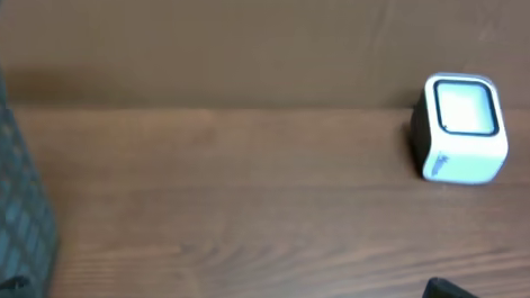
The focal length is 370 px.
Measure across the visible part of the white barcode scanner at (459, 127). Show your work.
Real size ≈ 14.1 cm
Edges: (459, 74), (459, 182)
Apparent size = 182 - 74 = 108 px
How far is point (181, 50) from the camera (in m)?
0.528
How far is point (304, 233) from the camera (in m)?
0.426
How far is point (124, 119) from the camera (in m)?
0.566
